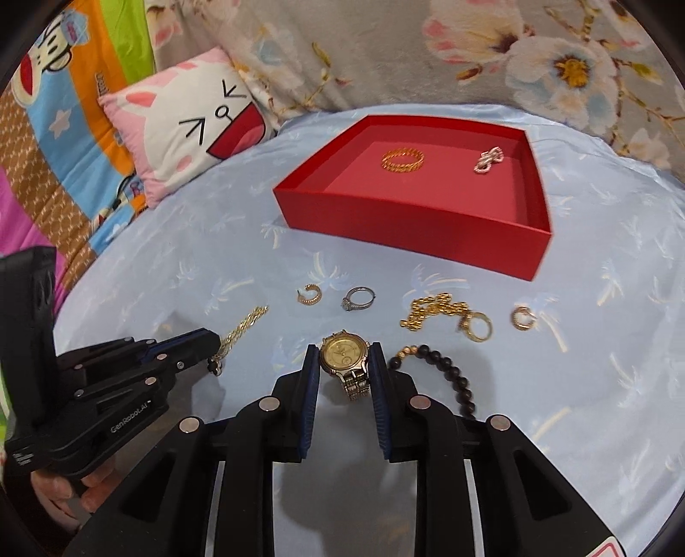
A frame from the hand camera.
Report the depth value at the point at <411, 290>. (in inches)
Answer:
7.5 inches
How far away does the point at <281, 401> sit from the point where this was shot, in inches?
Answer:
3.2 inches
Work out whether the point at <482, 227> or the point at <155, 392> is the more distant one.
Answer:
The point at <482, 227>
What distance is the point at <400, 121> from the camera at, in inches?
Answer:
13.2 inches
